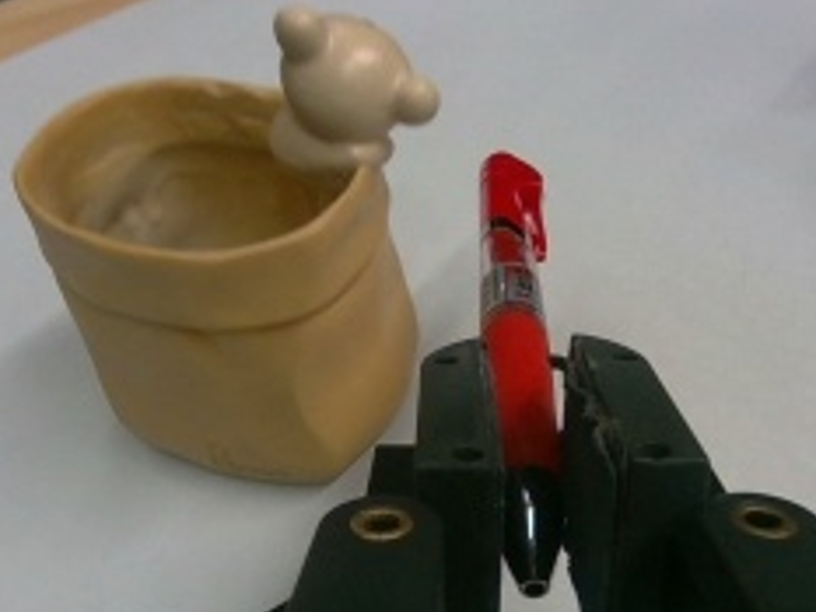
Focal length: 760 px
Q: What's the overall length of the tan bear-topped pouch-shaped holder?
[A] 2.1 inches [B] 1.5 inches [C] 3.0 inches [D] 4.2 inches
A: D
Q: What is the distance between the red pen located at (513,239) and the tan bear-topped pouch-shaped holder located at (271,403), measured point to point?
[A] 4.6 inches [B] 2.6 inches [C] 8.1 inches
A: B
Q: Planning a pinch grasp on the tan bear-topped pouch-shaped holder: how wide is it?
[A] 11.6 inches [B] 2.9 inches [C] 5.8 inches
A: B
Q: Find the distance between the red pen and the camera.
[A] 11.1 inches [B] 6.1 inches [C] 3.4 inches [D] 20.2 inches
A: B
